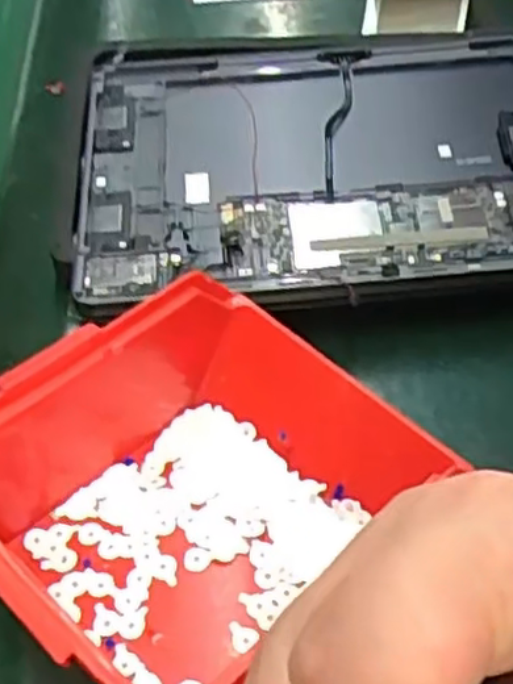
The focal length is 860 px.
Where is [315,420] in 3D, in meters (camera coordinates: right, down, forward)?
(0.022, 0.029, 0.313)

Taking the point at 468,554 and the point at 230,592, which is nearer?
the point at 468,554

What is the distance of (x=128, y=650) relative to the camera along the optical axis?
0.910 ft

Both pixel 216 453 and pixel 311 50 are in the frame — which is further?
pixel 311 50

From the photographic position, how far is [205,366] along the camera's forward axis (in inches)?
13.34

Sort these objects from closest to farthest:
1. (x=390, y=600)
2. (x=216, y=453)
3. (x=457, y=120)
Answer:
(x=390, y=600)
(x=216, y=453)
(x=457, y=120)

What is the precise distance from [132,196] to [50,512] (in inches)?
5.80

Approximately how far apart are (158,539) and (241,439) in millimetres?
52

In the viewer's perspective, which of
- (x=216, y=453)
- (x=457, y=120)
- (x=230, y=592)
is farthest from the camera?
(x=457, y=120)

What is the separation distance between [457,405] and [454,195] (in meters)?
0.096

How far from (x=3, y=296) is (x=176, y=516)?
0.144 metres

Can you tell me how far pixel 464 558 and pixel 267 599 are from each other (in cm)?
17.6

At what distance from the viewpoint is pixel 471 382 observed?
34.7cm

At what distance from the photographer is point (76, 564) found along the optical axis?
0.983 ft

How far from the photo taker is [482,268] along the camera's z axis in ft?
1.140

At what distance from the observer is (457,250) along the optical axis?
1.164 feet

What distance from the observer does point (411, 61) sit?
44.6 centimetres

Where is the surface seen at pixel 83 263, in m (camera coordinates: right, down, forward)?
(-0.070, -0.031, 0.361)

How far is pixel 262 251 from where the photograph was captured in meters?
0.364

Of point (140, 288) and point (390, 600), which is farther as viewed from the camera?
point (140, 288)

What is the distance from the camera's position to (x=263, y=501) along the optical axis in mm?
311

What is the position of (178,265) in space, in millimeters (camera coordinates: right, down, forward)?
(-32, -31, 361)

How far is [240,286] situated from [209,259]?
19mm
